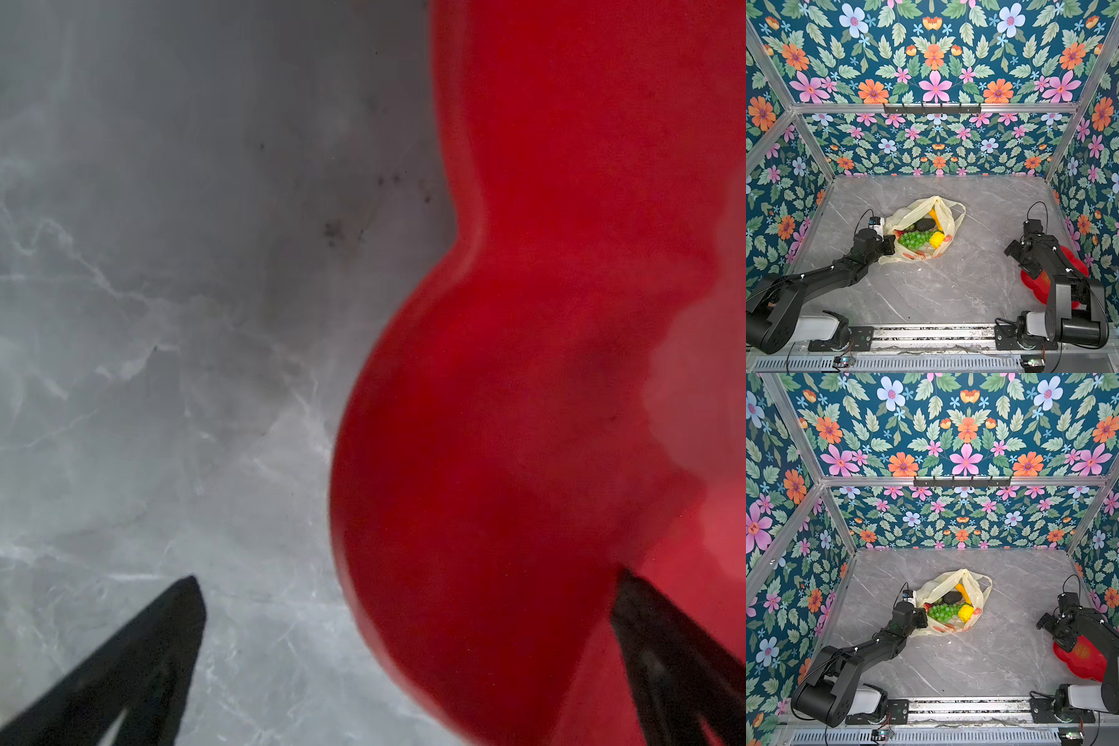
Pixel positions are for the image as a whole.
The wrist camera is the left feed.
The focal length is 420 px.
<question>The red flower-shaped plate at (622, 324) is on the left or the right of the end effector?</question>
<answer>right</answer>
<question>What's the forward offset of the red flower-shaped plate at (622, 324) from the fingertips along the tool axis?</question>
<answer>Approximately 2.4 cm.</answer>
